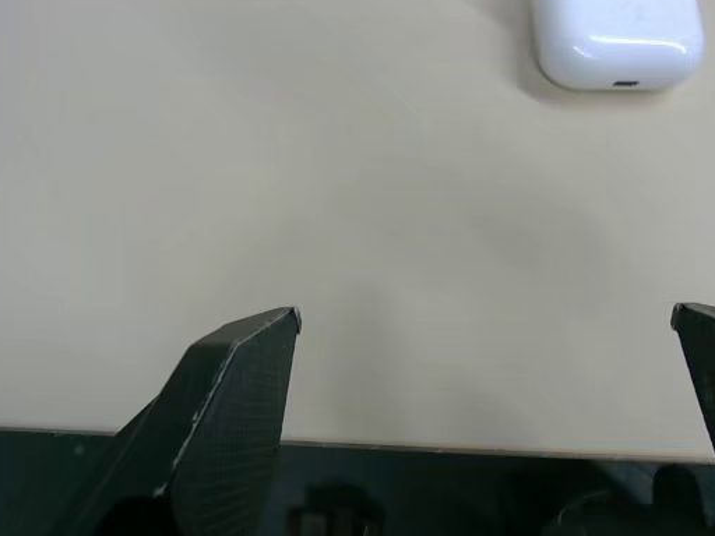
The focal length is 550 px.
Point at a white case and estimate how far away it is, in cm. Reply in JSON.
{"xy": [609, 32], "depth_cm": 16.1}
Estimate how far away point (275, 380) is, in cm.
9.0
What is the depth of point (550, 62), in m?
0.169
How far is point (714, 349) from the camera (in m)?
0.086
